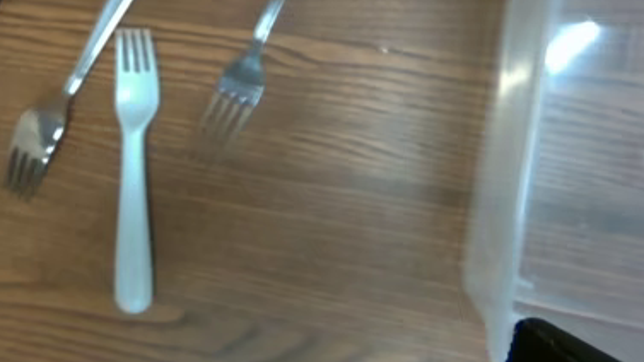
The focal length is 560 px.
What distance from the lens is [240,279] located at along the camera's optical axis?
309 millimetres

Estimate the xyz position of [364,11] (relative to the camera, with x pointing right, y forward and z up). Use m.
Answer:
(0.022, 0.300, 0.092)

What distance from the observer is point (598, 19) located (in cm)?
29.9

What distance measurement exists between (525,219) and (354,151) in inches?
3.69

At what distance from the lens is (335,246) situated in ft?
1.008

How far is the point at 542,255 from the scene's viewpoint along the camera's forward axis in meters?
0.307

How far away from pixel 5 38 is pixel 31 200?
0.098 metres

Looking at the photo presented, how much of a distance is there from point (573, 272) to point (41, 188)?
0.293 m

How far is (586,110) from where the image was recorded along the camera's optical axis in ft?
0.991

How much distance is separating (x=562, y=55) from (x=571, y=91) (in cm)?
1.9

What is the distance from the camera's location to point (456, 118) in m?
0.303

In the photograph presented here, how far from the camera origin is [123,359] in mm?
312

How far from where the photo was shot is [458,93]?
0.991 feet

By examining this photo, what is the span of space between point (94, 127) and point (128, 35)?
5.7cm

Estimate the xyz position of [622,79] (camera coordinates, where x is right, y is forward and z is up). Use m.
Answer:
(0.150, 0.301, 0.052)

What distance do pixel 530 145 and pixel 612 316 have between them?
0.311 ft

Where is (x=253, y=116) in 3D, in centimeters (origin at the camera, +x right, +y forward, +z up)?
(-3.8, 30.3, 3.6)

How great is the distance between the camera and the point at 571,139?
0.994ft
